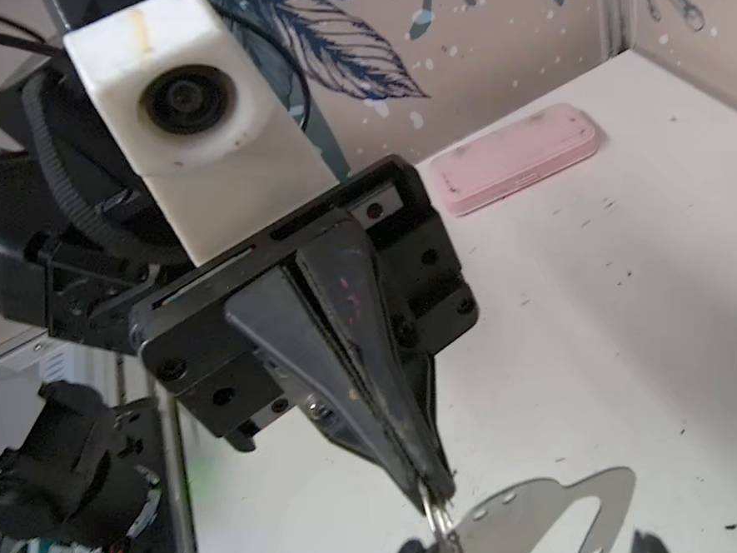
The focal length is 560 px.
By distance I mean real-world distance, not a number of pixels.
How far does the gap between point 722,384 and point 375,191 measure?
37.9 cm

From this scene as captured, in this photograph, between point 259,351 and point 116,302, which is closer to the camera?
point 259,351

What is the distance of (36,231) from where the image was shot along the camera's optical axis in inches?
11.79

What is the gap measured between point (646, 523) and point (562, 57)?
0.655 meters

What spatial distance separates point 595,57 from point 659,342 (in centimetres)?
53.9

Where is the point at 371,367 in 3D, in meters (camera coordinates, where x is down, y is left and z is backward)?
(0.023, -0.003, -0.161)

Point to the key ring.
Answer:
(590,505)

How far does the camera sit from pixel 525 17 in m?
0.761

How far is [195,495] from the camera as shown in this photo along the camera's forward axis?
576 millimetres

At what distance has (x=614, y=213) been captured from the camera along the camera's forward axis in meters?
0.580

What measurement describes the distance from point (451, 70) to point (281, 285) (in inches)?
26.44

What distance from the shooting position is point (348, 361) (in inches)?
6.57

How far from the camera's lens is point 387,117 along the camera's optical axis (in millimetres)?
795

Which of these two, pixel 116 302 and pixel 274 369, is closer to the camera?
pixel 274 369

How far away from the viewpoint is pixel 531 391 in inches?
19.41

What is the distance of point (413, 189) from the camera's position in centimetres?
21.1

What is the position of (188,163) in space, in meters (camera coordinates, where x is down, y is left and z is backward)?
(-0.027, 0.043, -0.161)

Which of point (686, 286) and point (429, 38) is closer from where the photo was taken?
point (686, 286)
